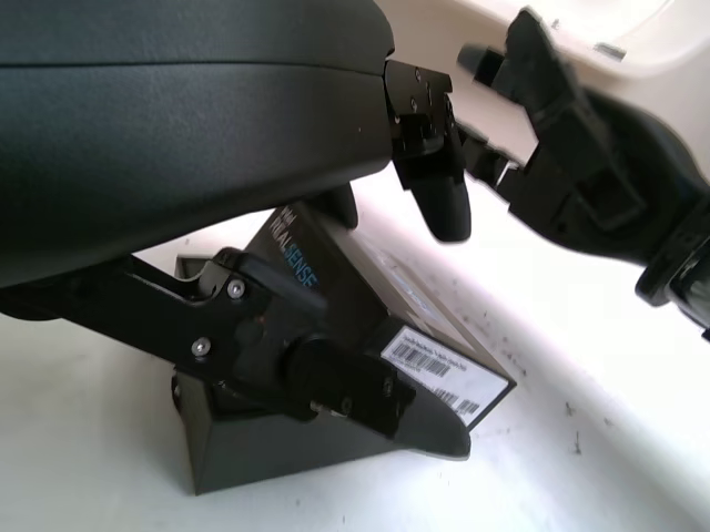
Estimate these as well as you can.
**camera to the spot at column 275, row 481 distance pls**
It's about 6 in away.

**Is the distance from the camera to the spot at column 607, row 397 smaller than the distance from the camera to the spot at column 571, row 501? Answer yes or no.**
No.

**how far between the spot at column 571, row 501 and the spot at column 275, row 481**
About 5 in, straight-line.

**Give an estimate of the distance between the spot at column 121, row 503 and the spot at column 607, row 397.**
About 10 in apart.

**Is the spot at column 630, row 486 in front of the spot at column 121, row 503, as seen from the camera? Answer yes or no.**
No.

**Does the spot at column 51, row 431 or the spot at column 160, row 375 sit farther from the camera?**
The spot at column 160, row 375, by depth.

**Give me the direct distance from the spot at column 630, row 486 to the spot at column 51, row 431.**
It comes to 10 in.

